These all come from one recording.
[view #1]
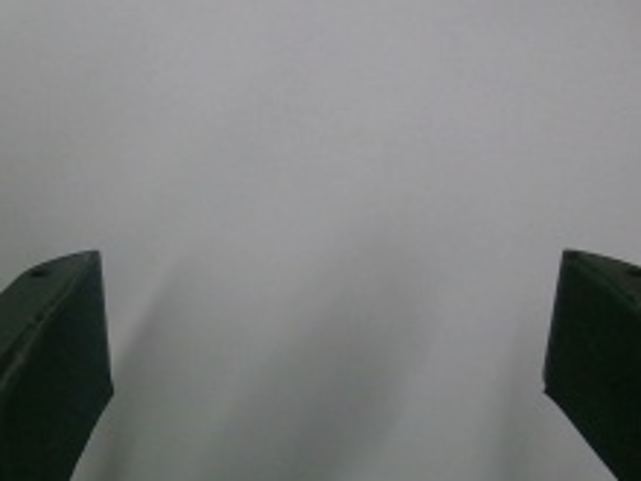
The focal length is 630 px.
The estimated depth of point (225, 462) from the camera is 4.6 inches.
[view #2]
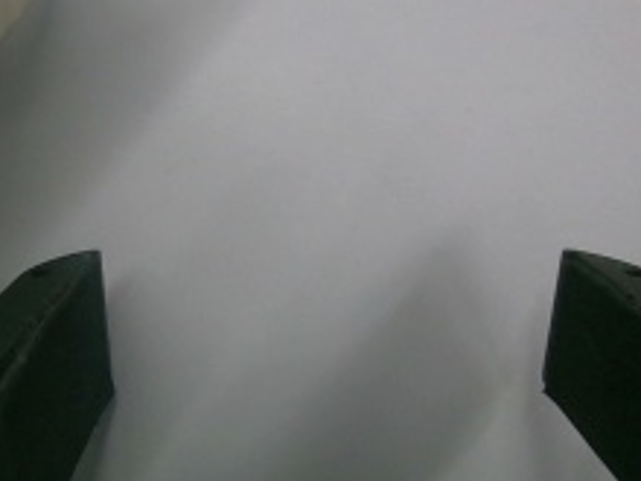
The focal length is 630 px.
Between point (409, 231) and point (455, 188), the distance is 0.5 inches.
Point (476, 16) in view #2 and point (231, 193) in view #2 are 2.7 inches apart.
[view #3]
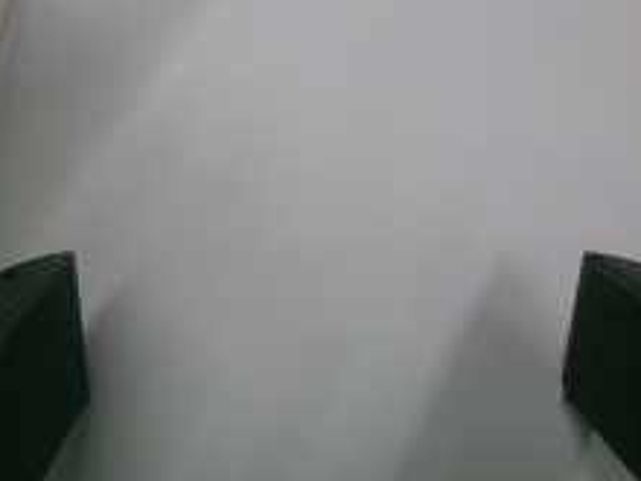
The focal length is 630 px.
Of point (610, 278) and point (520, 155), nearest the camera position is point (610, 278).
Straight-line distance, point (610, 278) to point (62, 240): 3.4 inches.
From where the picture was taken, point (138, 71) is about 5.0 inches away.
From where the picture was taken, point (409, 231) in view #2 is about 4.8 inches away.
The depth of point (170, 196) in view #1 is 5.1 inches.
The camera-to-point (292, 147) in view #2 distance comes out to 4.8 inches.
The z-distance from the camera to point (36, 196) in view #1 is 4.9 inches.
